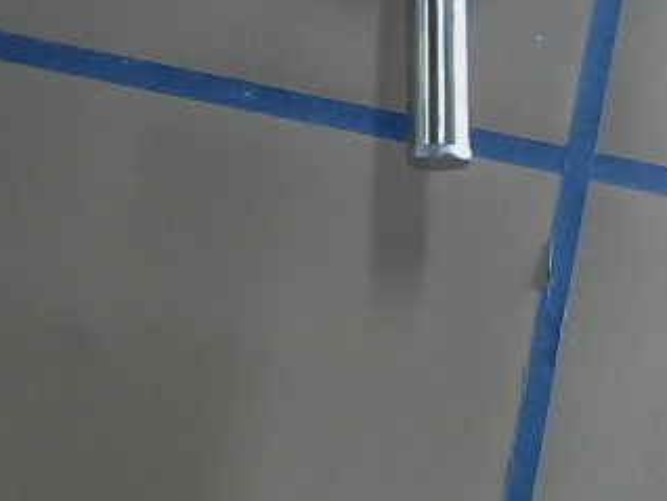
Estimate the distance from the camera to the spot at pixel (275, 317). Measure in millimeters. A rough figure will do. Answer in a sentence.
It's about 332 millimeters away.
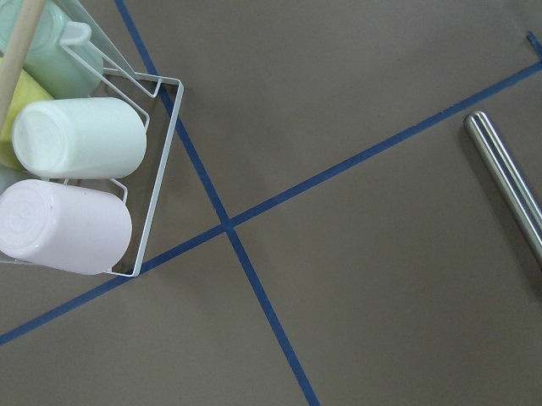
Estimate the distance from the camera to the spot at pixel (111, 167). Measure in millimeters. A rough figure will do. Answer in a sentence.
It's about 338 millimeters away.
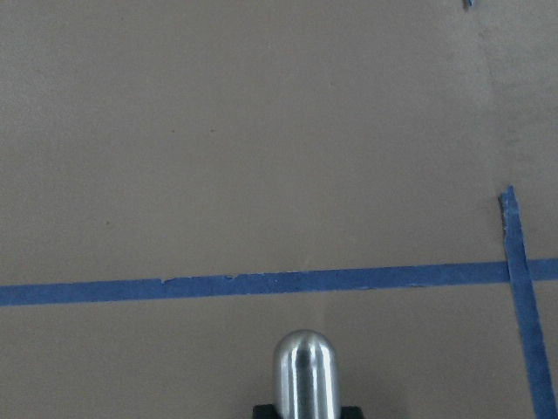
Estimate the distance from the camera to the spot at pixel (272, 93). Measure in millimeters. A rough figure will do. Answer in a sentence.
It's about 220 millimeters away.
